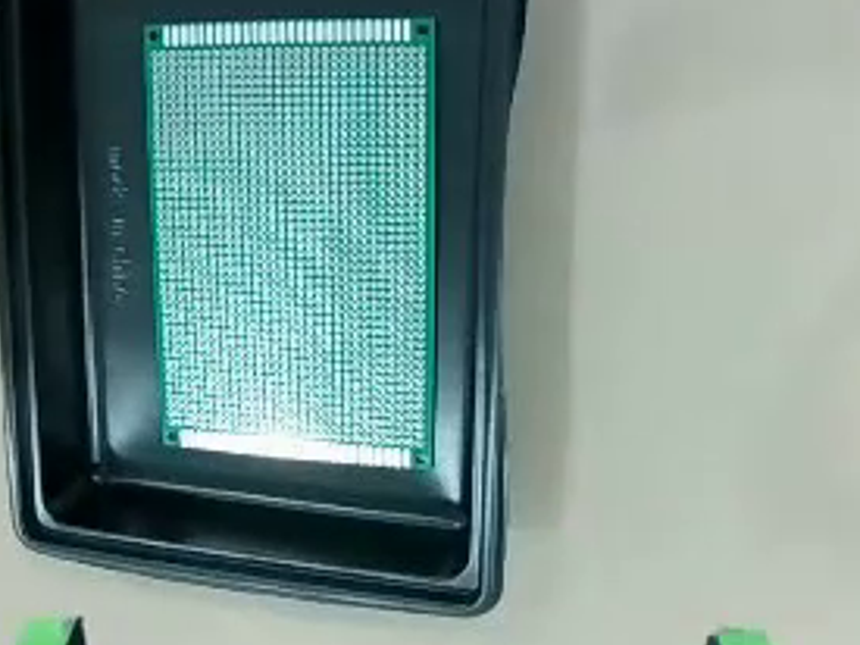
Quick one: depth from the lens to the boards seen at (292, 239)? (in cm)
30
